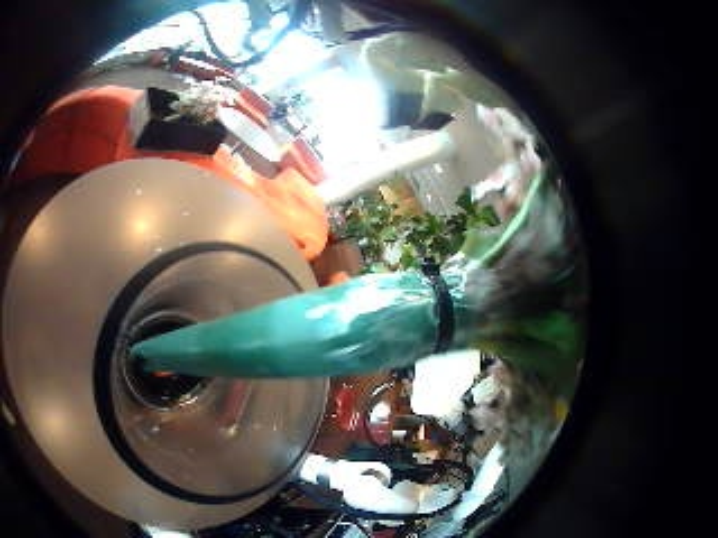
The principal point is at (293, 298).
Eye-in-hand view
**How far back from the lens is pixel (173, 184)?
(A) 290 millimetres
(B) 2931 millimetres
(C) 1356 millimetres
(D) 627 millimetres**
A

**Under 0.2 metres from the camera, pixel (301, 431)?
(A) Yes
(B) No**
B

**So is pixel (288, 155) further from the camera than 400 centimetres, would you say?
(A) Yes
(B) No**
B

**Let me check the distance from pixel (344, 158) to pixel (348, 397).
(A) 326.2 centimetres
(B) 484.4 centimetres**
B

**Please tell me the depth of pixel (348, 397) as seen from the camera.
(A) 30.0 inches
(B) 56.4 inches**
B

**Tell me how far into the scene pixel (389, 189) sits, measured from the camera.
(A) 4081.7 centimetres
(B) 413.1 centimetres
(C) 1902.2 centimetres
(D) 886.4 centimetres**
B

